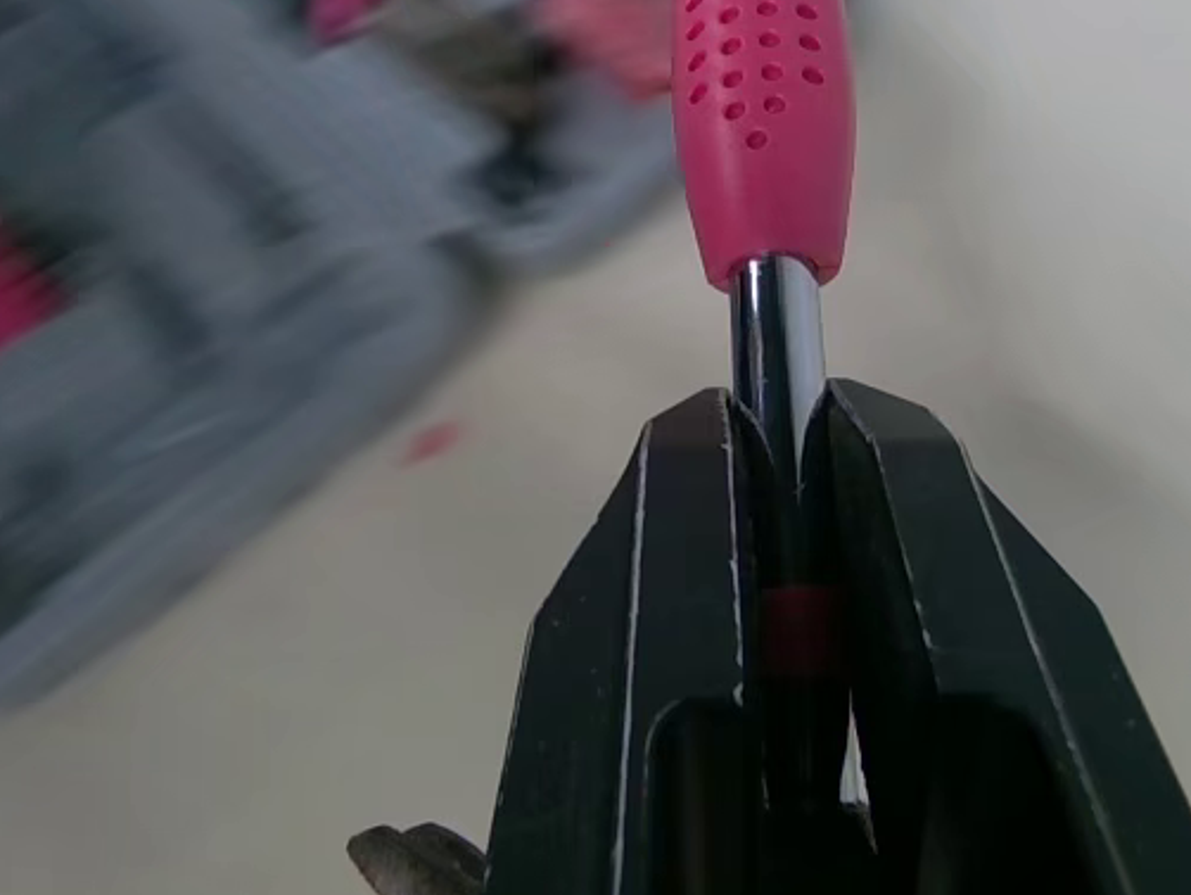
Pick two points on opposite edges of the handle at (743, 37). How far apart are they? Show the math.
Actual size ~ 2.0 cm
Edge pixels: (674, 43), (842, 29)
Size in the image = sqrt((842 - 674)**2 + (43 - 29)**2) = 169 px
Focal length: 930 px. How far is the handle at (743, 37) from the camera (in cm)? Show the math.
Distance from the camera = focal length * actual size / size in the image = 930 * 2.0 / 169 = 11.0 cm
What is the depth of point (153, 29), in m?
0.24
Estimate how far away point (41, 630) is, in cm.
16.5
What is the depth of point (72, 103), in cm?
22.7
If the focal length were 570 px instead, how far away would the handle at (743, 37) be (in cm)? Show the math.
Distance from the camera = focal length * actual size / size in the image = 570 * 2.0 / 169 = 6.7 cm
